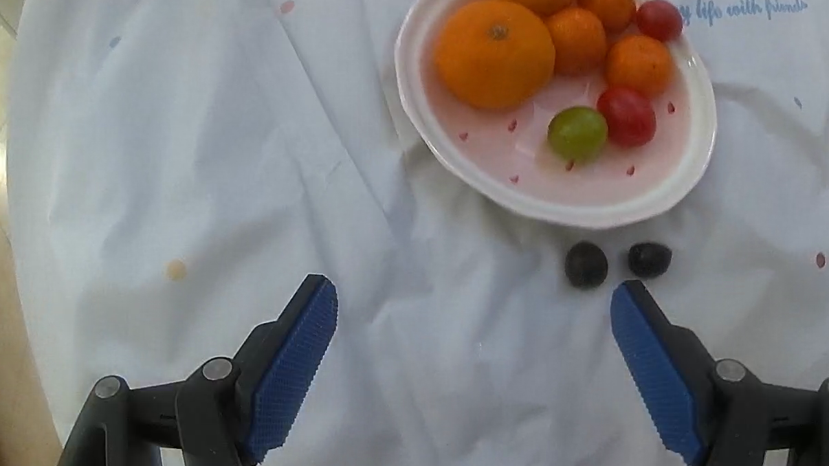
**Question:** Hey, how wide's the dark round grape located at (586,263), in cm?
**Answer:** About 2.2cm

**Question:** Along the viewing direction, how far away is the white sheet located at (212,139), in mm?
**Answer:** About 188mm

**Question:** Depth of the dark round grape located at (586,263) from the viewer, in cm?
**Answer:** About 20.1cm

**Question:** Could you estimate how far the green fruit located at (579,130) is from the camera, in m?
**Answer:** About 0.220m

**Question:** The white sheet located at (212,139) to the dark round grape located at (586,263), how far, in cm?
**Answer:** About 20.0cm

